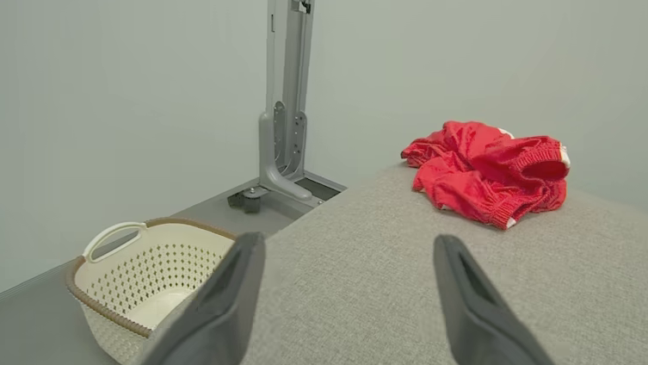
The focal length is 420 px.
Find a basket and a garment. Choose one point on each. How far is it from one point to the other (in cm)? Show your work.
Basket: at (147, 282), depth ≈ 74.9 cm
Garment: at (490, 173), depth ≈ 46.0 cm
Offset in the image plane ≈ 53.4 cm
Depth offset = 74.9 - 46.0 = 28.9 cm
Total distance = √(offset in the image plane² + depth offset²) = √(53.4² + 28.9²) = 60.7 cm
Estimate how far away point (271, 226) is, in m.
1.014
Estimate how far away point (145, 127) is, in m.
0.761
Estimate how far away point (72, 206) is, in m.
0.699
